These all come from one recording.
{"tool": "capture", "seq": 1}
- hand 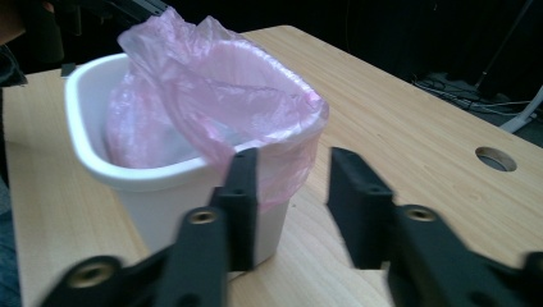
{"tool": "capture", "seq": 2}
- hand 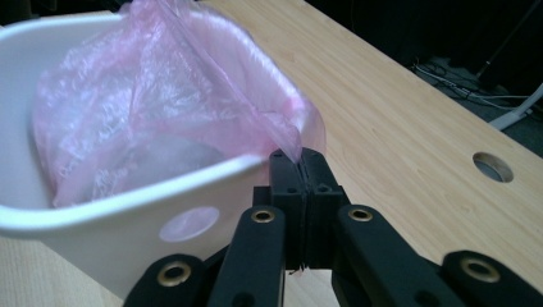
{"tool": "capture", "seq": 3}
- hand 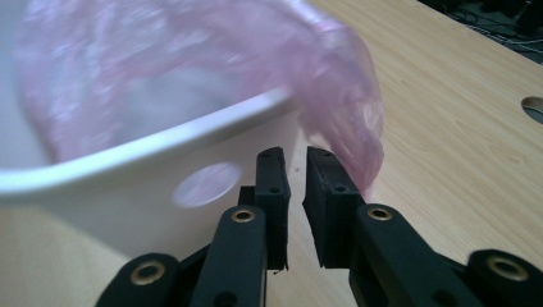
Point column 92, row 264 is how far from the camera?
199 mm
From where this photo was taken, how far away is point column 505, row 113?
304 mm
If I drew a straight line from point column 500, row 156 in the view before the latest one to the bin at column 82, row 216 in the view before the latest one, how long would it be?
459 mm
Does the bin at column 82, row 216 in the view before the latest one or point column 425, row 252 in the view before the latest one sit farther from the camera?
point column 425, row 252 in the view before the latest one
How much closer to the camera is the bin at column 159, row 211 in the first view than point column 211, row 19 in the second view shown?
37 mm
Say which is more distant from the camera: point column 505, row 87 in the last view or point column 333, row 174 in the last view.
point column 505, row 87 in the last view
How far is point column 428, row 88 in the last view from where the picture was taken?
322 mm
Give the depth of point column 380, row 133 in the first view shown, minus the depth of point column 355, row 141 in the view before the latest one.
54 mm
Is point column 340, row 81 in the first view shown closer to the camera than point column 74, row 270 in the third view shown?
no
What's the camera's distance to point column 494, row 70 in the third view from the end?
1756 mm
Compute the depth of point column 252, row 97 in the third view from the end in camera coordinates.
137 mm
